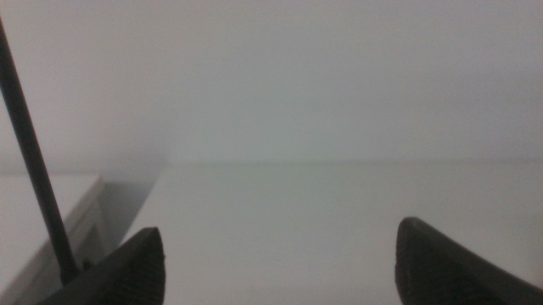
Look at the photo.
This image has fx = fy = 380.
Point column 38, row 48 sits 623 mm from the camera.
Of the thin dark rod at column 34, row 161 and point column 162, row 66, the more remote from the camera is point column 162, row 66.
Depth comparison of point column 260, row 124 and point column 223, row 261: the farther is point column 260, row 124.
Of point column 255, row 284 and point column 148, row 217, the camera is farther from point column 148, row 217.
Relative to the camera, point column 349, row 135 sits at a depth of 665 mm.
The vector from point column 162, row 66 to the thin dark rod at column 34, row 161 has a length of 269 mm.
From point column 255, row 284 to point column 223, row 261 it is 56 mm.
